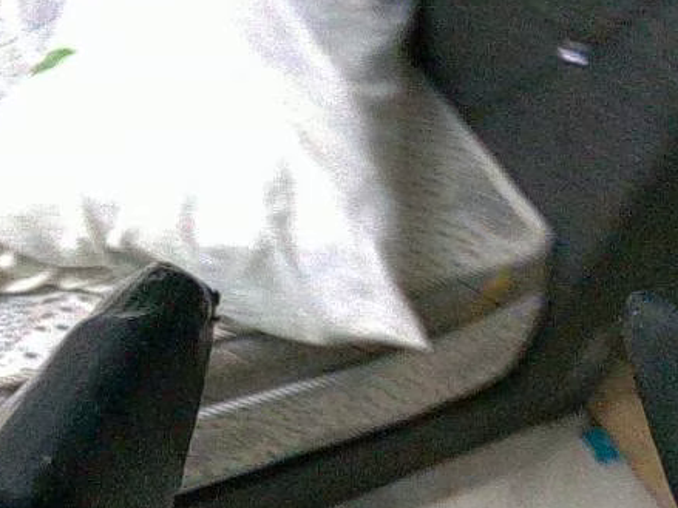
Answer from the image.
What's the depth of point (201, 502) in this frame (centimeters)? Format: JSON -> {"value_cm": 61.6}
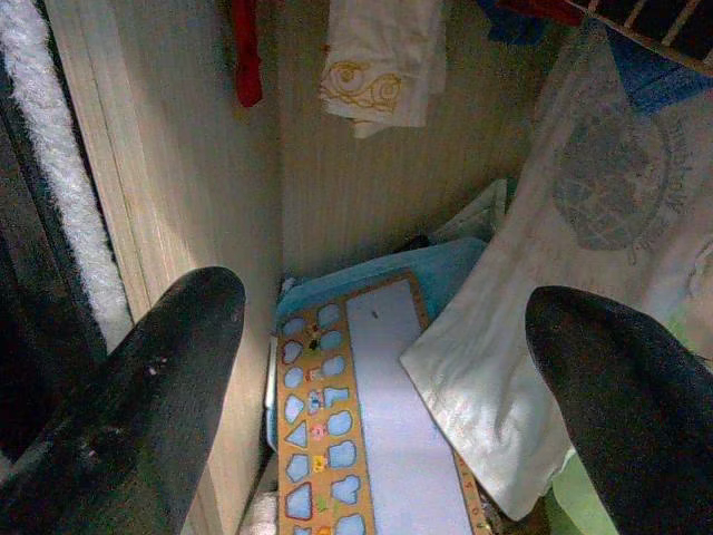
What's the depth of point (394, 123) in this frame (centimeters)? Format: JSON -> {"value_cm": 37.0}
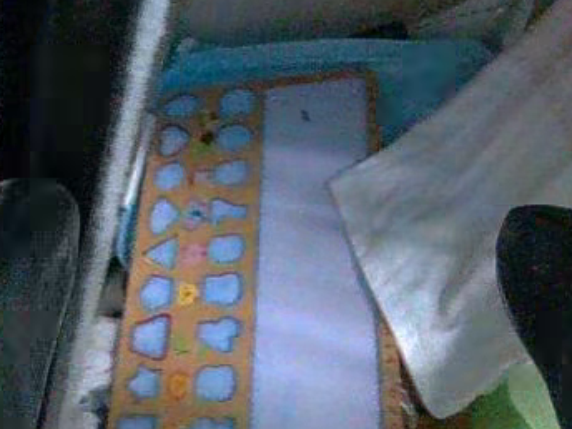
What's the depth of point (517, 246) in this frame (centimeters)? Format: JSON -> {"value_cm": 10.0}
